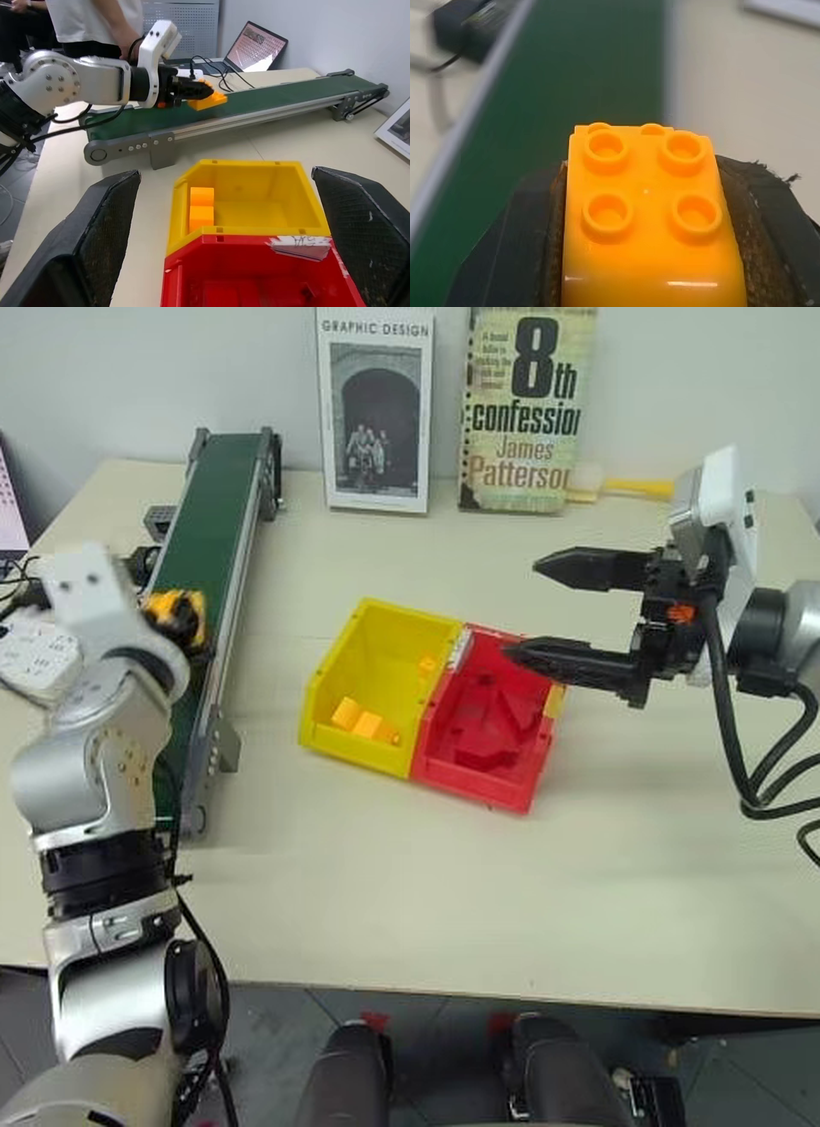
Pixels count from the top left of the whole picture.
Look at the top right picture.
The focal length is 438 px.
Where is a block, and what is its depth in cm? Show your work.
Pixel: (652, 254)
Edge pixels: (564, 259), (741, 259)
Span in pixels = 741 - 564 = 177 px
True span ≈ 3.0 cm
Distance = focal length × true span / span in pixels = 438 × 3.0 / 177 = 7.4 cm
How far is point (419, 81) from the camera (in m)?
0.325
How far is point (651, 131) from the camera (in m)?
0.100
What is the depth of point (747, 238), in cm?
7.3
